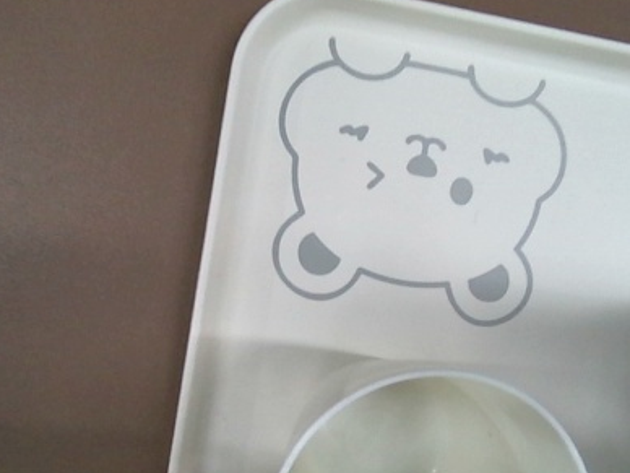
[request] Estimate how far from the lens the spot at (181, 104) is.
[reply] Somewhere near 22.4 cm.
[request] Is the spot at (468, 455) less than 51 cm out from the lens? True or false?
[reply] true
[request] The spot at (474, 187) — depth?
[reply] 22.6 cm from the camera.
